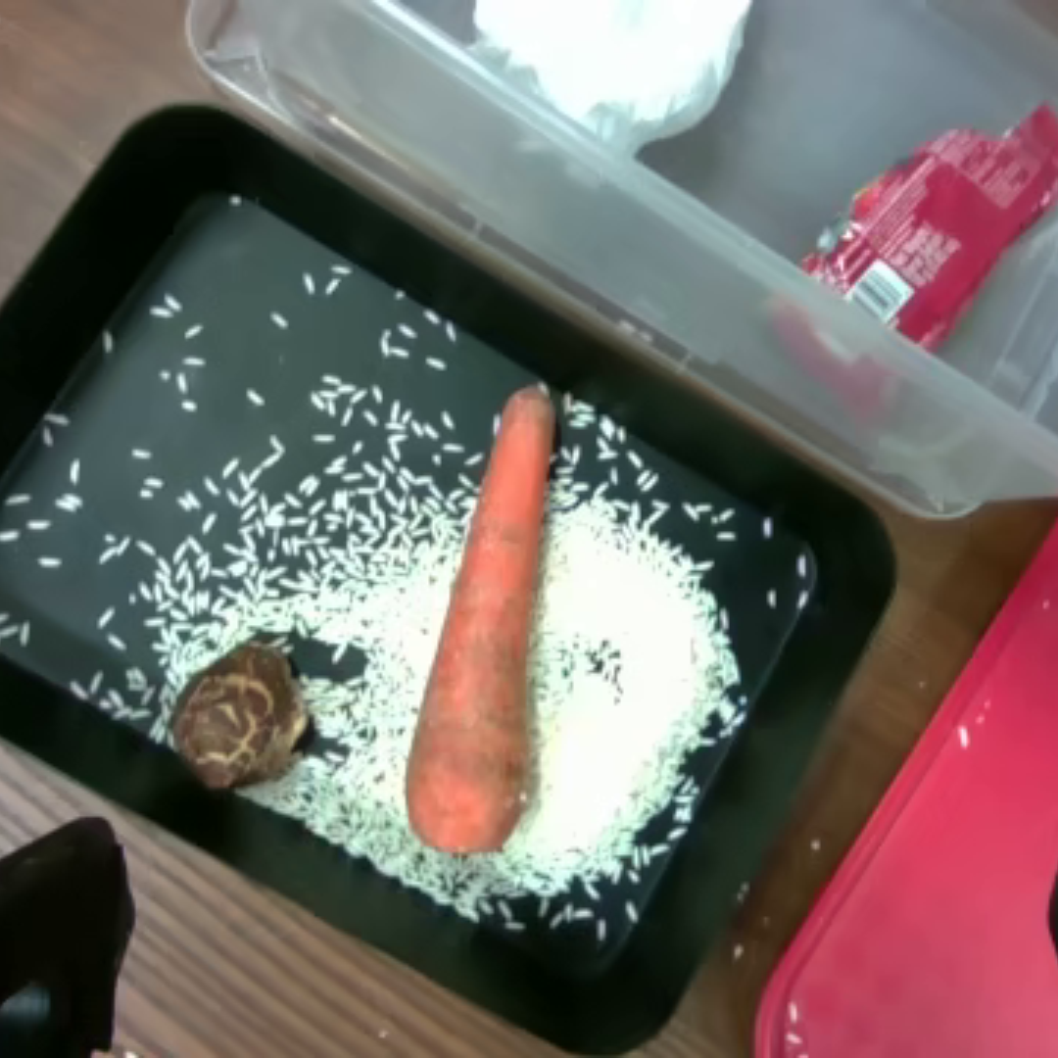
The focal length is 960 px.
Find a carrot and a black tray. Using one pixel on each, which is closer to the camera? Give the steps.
Carrot: pixel (468, 765), depth ≈ 27.5 cm
Black tray: pixel (174, 230), depth ≈ 31.3 cm
Comparison: 27.5 < 31.3
Closer to the camera: carrot
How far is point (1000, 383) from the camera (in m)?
0.350
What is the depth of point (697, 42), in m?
0.324
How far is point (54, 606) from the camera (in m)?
0.296
